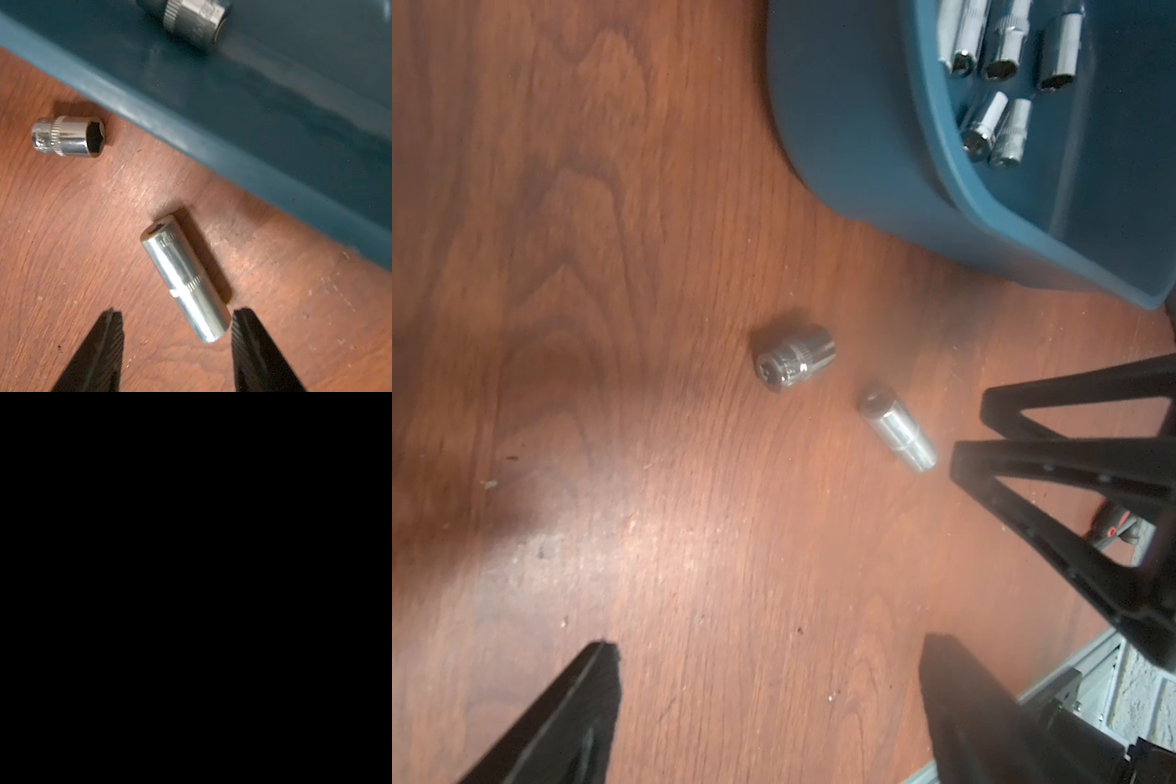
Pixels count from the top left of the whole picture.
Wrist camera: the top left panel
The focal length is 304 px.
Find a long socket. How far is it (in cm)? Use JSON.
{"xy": [184, 280], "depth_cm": 11.9}
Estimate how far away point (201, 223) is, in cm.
12.7
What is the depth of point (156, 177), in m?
0.128
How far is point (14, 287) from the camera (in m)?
0.164
